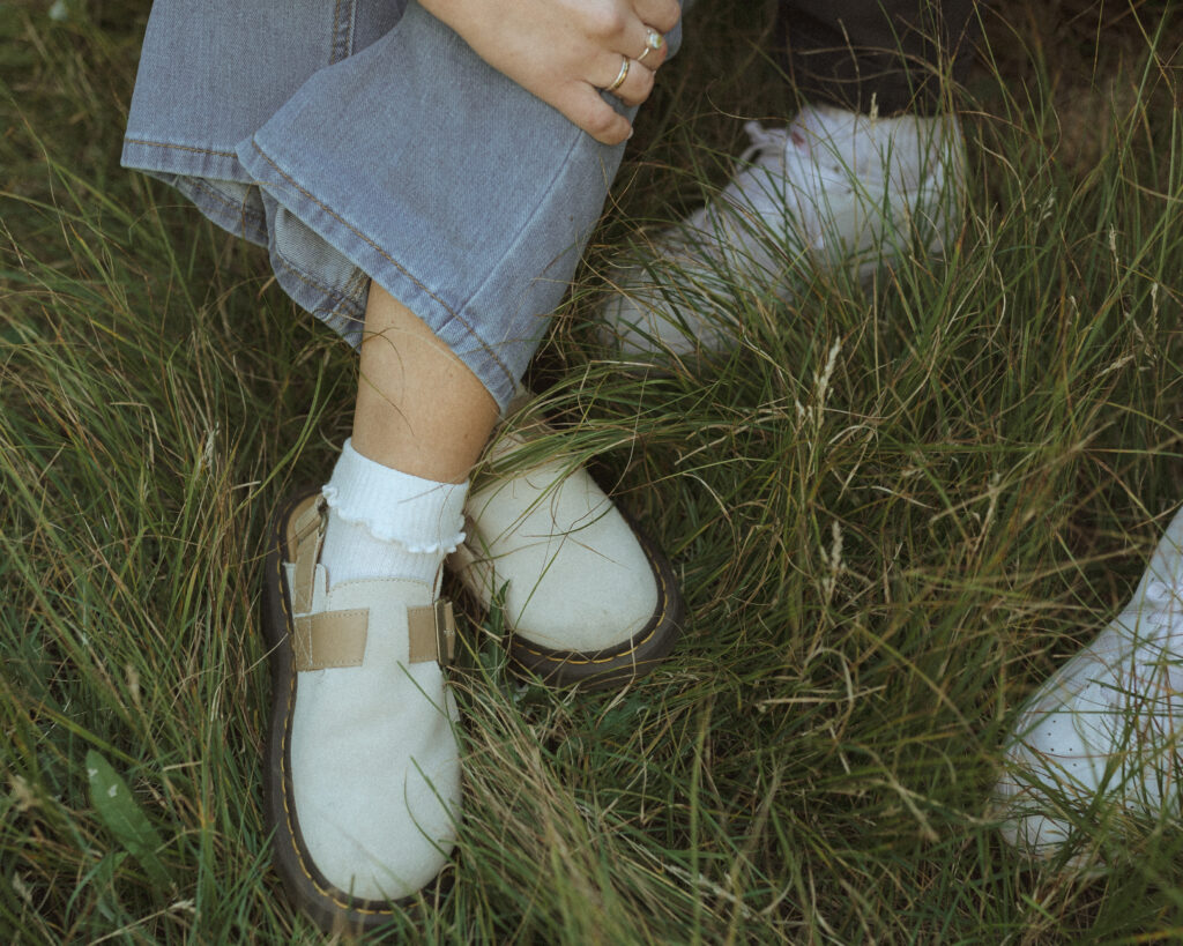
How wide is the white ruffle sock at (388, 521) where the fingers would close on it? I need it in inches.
3.0 inches wide.
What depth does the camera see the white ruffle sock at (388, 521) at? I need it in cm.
About 68.7 centimeters from the camera.
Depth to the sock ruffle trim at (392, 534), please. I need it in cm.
About 68.9 centimeters from the camera.
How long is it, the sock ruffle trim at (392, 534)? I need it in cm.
Looks like 8.0 centimeters.
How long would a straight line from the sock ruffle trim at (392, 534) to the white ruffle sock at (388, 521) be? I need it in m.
Estimated: 0.007 meters.
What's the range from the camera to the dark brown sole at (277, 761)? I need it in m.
I'd estimate 0.689 meters.
